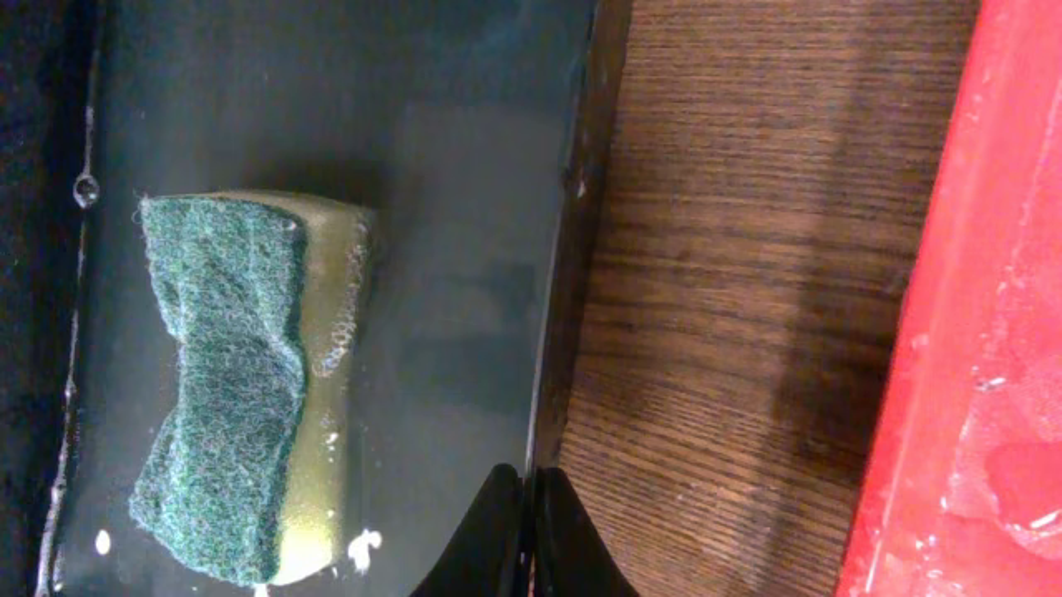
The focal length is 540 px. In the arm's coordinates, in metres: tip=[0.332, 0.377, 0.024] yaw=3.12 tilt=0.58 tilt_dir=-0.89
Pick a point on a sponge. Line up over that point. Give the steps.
Sponge: pixel (256, 254)
Where the gripper would land: (580, 448)
Error right in the image ≈ -0.069 m
Error up in the image ≈ 0.044 m
Image right, in the arm's axes = (cos(yaw), sin(yaw)) = (cos(3.12), sin(3.12)) = (-1.000, 0.022)
Image up, in the arm's axes = (-sin(yaw), cos(yaw)) = (-0.022, -1.000)
Move = error right × image right + error up × image up = -0.069 × (-1.000, 0.022) + 0.044 × (-0.022, -1.000) = (0.068, -0.046) m
Target = tip + move = (0.332, 0.377) + (0.068, -0.046) = (0.400, 0.331) m
Distance to move = √(0.068² + (-0.046)²) = 0.082 m
Lined up to begin with (within 0.02 m)? 0.082 ≥ 0.02, so no
